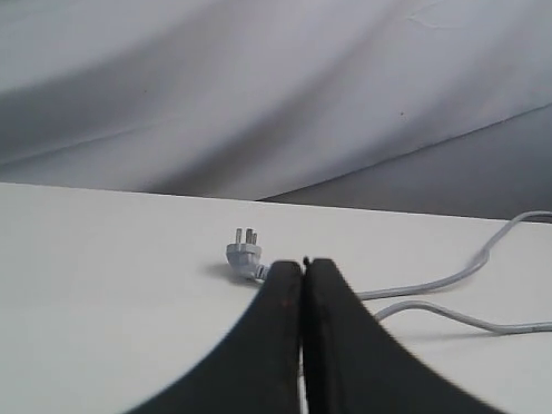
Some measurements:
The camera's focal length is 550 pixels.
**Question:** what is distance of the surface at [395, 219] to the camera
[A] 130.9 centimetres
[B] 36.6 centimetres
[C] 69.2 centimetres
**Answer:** C

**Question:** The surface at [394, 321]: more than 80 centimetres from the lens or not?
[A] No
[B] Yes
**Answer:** A

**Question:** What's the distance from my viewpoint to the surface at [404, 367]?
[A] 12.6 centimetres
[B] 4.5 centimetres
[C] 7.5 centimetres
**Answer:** C

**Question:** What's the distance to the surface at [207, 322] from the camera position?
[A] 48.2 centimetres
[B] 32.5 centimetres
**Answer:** A

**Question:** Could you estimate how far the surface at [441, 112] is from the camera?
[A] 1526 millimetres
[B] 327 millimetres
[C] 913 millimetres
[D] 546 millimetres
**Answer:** C

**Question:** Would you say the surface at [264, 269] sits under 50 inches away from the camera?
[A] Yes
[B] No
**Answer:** A

